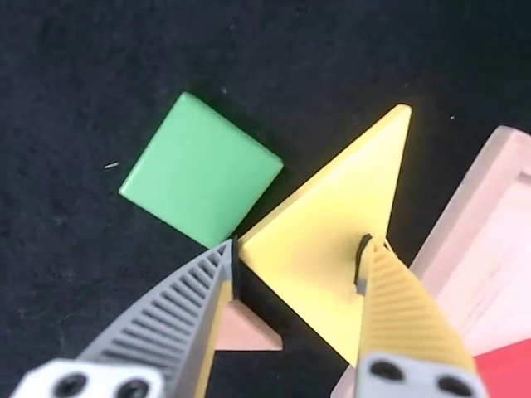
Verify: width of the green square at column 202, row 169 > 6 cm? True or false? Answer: false
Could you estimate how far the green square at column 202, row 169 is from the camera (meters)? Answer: 0.110 m
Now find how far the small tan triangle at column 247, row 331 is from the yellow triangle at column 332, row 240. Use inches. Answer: 1.8 in
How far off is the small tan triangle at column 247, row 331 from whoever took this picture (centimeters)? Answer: 13.1 cm
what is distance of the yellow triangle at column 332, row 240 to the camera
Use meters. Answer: 0.118 m
